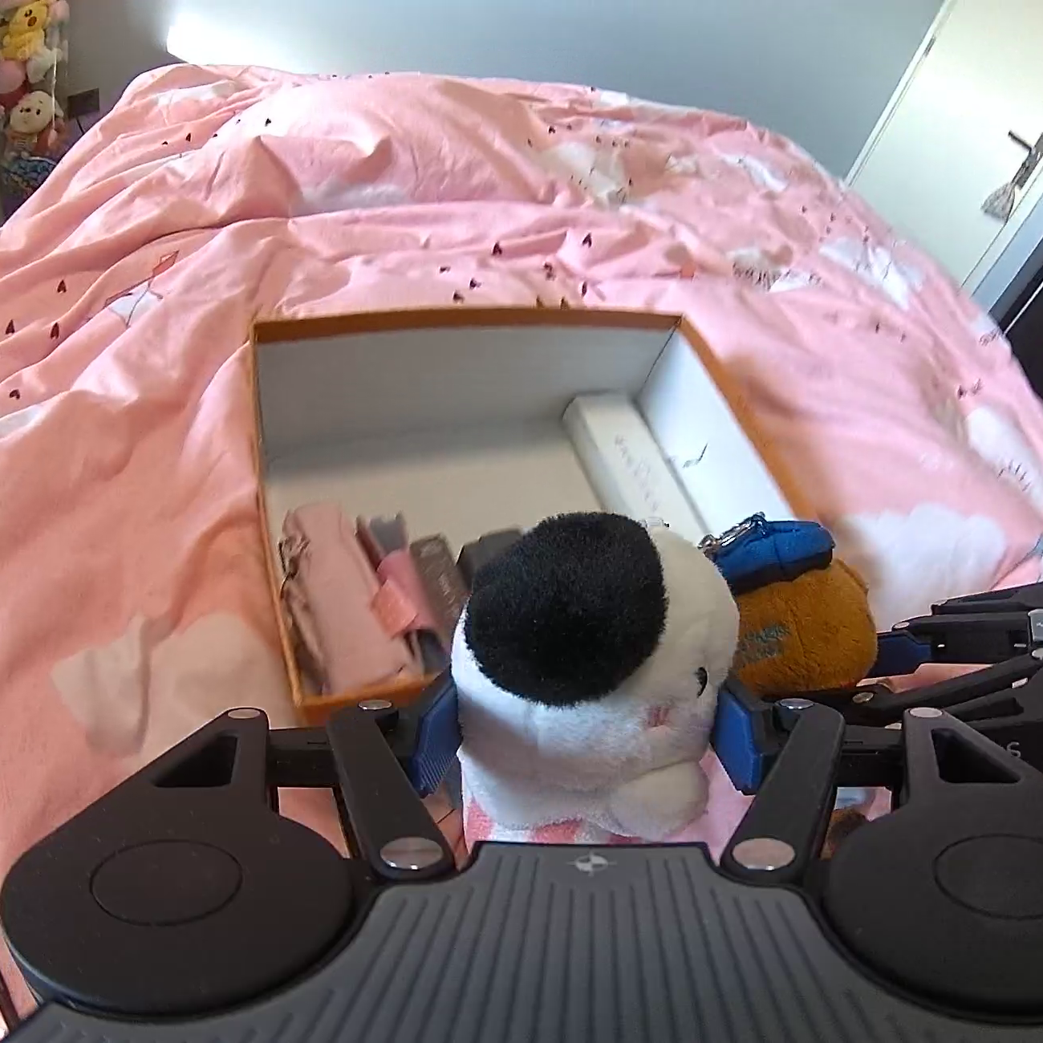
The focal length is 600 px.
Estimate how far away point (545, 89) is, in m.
0.90
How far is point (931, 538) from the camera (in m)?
0.36
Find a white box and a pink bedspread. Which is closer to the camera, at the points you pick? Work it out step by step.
White box: pixel (636, 466), depth ≈ 41.4 cm
Pink bedspread: pixel (347, 201), depth ≈ 51.1 cm
Compare the depths: 41.4 < 51.1
Closer to the camera: white box
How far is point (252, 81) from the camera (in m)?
0.63
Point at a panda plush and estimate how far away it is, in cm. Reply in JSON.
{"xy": [588, 643], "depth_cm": 10.5}
